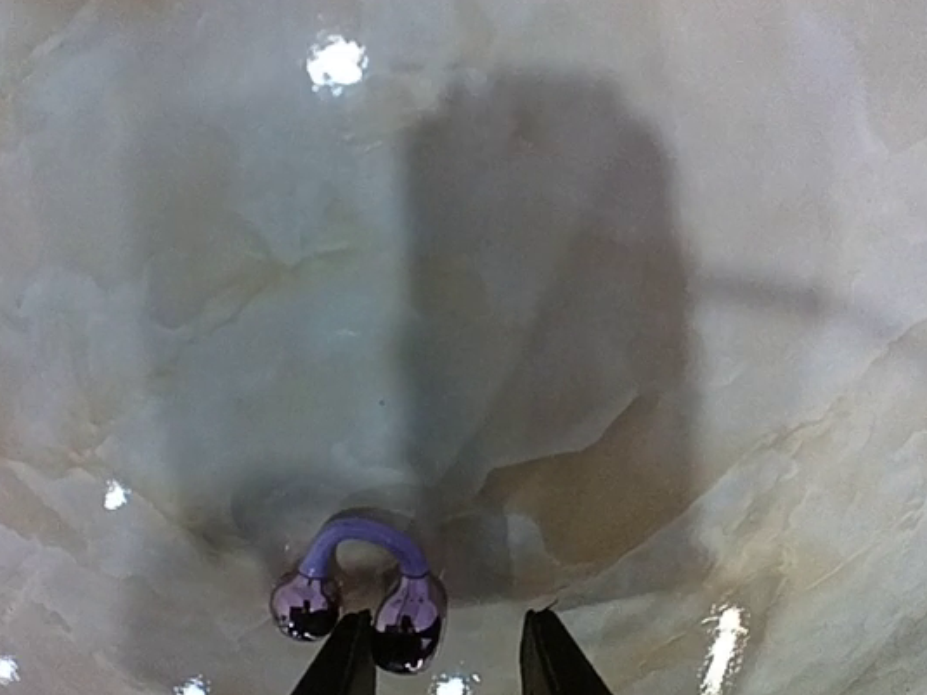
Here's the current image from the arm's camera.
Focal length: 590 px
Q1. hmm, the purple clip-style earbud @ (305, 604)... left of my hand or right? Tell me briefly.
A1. Left!

